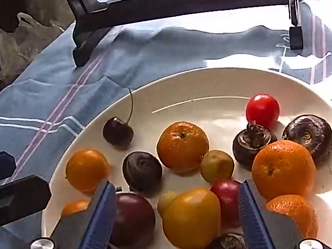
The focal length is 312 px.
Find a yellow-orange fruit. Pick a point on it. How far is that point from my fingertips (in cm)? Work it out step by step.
Where the fingertips would meet: at (181, 195), depth ≈ 12.9 cm
Yellow-orange fruit: at (192, 218), depth ≈ 19.4 cm
Ahead = object depth - fingertip depth = 19.4 - 12.9 = 6.5 cm
Right of the fingertips ≈ 0.8 cm
Down from the fingertips ≈ 3.5 cm
Straight-line distance = √(ahead² + right² + down²) = √(6.5² + 0.8² + 3.5²) = 7.4 cm
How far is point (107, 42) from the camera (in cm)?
53.4
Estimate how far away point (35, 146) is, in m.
0.361
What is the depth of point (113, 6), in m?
0.496
